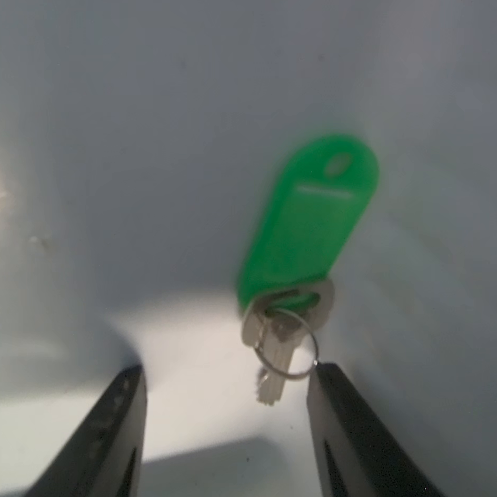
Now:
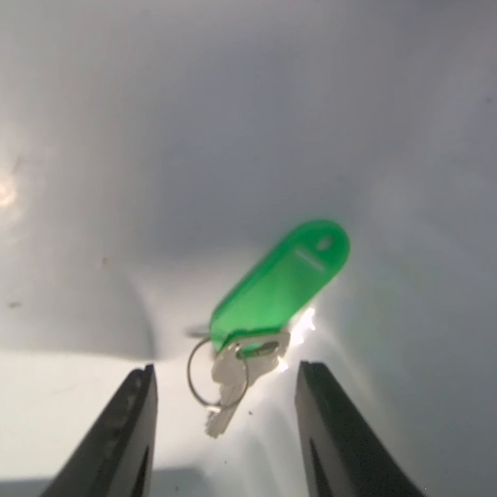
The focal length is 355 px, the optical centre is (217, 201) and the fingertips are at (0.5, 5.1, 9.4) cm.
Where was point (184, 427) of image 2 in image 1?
[235, 396]
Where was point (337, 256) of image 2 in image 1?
[362, 175]
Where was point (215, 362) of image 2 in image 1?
[242, 326]
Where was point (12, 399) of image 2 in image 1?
[20, 408]
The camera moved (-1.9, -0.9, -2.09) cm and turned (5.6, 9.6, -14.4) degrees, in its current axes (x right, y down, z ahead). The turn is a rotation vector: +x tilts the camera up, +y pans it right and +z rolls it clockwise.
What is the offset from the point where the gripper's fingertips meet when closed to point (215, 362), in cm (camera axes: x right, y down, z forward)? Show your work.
Same point in image 1: (242, 326)
Lens distortion: small
Without the rotation = (242, 326) rotated by (-5.6, -9.6, 14.4) degrees = (145, 363)
Parallax in x = 145 - 215 = -70 px
Pixels from centre = 145 - 217 = -72 px
Depth = (focal length × move right - pixels from centre × move ahead) / parallax = (355 × (-1.9) - (-72) × (-2.09)) / (-70) = (-674.5 - 150.48) / (-70) = -824.98 / (-70) = 11.8 cm
Right of the camera ≈ 0.0 cm
Down from the camera ≈ 5.0 cm
Offset = (right, down, depth) - fingertips = (0.0, 5.0, 11.8) - (0.5, 5.1, 9.4) = (-0.5, -0.1, 2.4) cm
Between the fingers? no
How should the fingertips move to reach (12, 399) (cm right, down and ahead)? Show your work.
Same point in image 1: (20, 408)
Lens distortion: small
Without the rotation = (20, 408) rotated by (-5.6, -9.6, 14.4) degrees = (-146, 413)
Parallax in x = -146 - 12 = -158 px
Pixels from centre = -146 - 217 = -363 px
Depth = (focal length × move right - pixels from centre × move ahead) / parallax = (355 × (-1.9) - (-363) × (-2.09)) / (-158) = (-674.5 - 758.67) / (-158) = -1433.17 / (-158) = 9.1 cm
Right of the camera ≈ -5.2 cm
Down from the camera ≈ 4.7 cm
Offset = (right, down, depth) - fingertips = (-5.2, 4.7, 9.1) - (0.5, 5.1, 9.4) = (-5.7, -0.4, -0.3) cm
Between the fingers? no
